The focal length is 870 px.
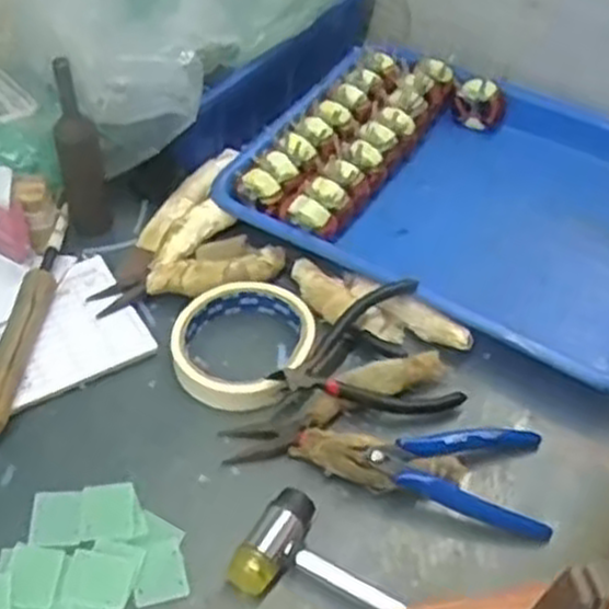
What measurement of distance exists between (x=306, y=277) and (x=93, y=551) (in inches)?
9.30

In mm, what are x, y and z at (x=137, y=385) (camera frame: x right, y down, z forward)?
(-109, 52, 558)

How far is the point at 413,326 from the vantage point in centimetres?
58.6

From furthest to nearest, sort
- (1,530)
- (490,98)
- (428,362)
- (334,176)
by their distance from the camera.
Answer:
(490,98)
(334,176)
(428,362)
(1,530)

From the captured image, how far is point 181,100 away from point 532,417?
1.032ft

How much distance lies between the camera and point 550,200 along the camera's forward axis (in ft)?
2.268

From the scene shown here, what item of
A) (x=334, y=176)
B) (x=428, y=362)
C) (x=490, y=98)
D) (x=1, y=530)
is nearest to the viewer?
(x=1, y=530)

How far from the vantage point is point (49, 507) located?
0.493 metres

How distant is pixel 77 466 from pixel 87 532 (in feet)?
0.161

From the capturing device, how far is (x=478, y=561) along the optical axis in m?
0.486

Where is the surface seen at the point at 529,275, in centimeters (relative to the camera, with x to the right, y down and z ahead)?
(16.2, -2.0, 64.3)

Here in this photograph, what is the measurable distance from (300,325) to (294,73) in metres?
0.257

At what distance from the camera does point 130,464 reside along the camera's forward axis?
1.699ft

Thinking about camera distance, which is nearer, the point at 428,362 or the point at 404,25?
the point at 428,362

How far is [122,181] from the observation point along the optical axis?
2.151 ft

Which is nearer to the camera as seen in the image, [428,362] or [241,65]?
[428,362]

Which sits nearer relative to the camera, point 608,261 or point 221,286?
point 221,286

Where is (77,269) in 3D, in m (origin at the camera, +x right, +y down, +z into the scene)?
(-0.161, -0.024, 0.609)

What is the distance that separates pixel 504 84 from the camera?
0.734 metres

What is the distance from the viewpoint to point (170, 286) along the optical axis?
59.2 centimetres

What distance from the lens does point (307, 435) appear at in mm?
521

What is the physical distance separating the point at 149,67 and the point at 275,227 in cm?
13.8

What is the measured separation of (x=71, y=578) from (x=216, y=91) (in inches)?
14.54
